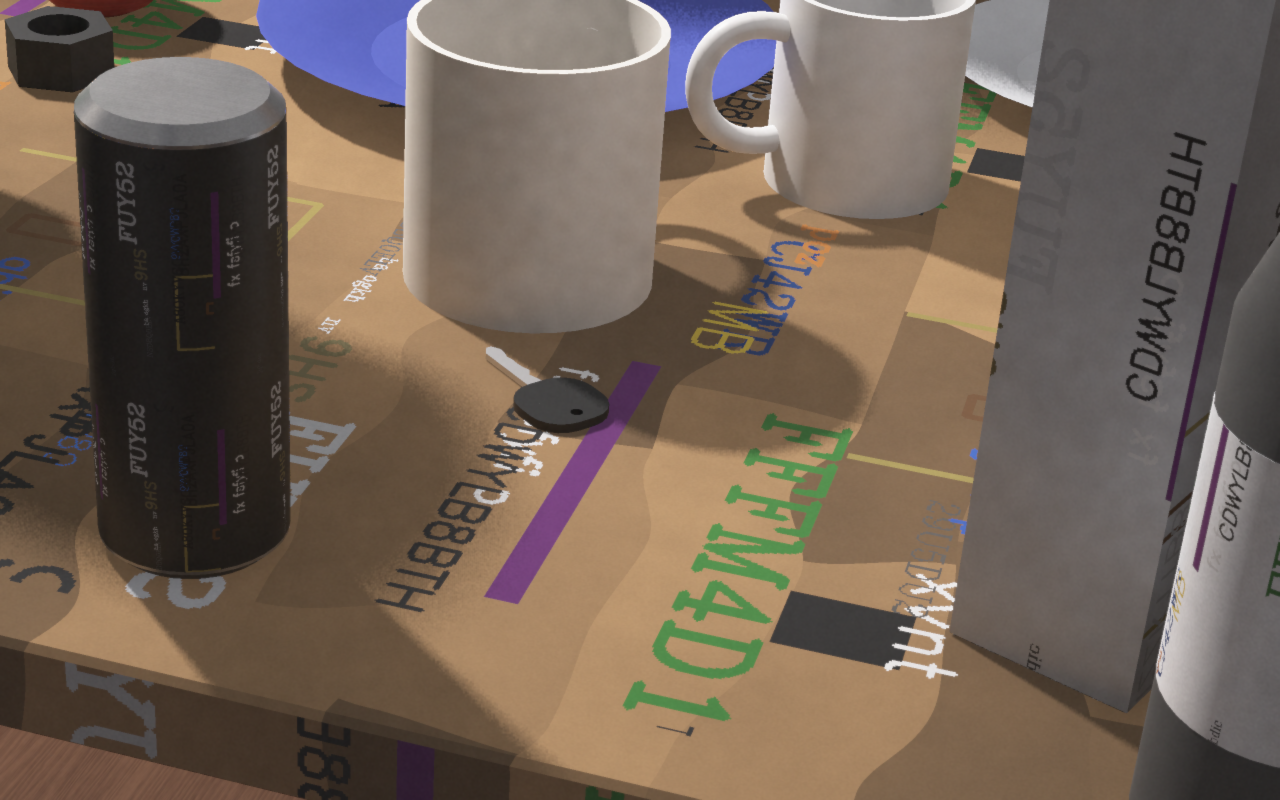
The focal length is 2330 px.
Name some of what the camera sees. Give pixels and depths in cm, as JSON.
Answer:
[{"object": "can", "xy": [186, 312], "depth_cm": 59.2}, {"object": "key", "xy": [552, 398], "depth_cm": 73.1}]

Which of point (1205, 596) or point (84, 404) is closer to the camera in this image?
point (1205, 596)

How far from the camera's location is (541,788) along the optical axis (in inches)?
22.79

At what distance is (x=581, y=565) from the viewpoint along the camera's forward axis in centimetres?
65.5

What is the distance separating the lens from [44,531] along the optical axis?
0.653 metres

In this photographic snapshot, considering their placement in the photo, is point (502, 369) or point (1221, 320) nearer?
point (1221, 320)

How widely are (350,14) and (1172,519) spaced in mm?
524

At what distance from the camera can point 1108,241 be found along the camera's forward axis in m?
0.562

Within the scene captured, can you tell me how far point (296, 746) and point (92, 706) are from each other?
0.058 m

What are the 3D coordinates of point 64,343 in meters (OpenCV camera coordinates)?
(-0.185, -0.018, 0.748)

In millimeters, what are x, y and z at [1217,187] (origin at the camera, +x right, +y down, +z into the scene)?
(134, -49, 539)

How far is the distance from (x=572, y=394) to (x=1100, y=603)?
0.200 metres

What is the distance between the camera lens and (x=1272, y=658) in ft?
1.699

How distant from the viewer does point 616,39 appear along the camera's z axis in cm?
80.2

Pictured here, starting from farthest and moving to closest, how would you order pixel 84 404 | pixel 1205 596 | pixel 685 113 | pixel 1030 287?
pixel 685 113 > pixel 84 404 > pixel 1030 287 > pixel 1205 596

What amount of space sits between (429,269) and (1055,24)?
0.288 m

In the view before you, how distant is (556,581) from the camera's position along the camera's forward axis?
2.124ft

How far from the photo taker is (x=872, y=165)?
86.1 centimetres
